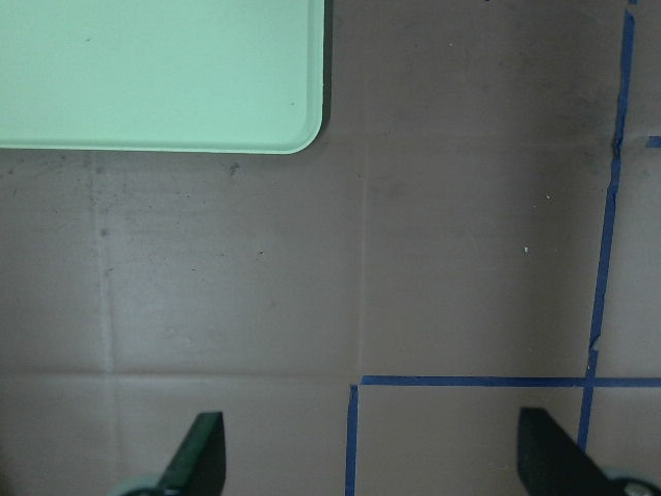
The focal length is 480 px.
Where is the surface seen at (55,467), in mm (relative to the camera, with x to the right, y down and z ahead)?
(-288, 230, 504)

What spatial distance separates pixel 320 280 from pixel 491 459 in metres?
0.26

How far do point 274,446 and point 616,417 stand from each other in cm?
35.1

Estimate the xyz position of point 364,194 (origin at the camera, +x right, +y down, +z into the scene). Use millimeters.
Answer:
(32, -50, 451)

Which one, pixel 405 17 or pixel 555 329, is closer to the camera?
pixel 405 17

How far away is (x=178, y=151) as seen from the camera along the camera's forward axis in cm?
44.2

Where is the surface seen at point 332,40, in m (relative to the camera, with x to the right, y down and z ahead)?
(0.001, -0.184, 0.427)

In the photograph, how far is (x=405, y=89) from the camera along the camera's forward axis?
17.08 inches

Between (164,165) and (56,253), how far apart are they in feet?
0.45

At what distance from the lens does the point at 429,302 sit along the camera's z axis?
1.539 ft

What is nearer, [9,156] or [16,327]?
[9,156]

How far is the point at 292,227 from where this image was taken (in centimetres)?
45.7

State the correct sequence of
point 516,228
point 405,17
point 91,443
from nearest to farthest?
point 405,17, point 516,228, point 91,443

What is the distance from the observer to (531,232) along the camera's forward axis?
1.497 ft

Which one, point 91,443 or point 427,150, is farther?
point 91,443

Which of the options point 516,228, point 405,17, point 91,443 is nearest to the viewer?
point 405,17

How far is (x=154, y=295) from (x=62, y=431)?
0.585 feet

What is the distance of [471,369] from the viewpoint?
481 mm

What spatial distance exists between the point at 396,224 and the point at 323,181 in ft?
0.26

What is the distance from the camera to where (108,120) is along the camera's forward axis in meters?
0.44

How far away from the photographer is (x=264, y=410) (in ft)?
1.61

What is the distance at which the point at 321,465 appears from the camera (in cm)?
50.1

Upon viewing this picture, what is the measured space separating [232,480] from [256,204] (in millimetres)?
291
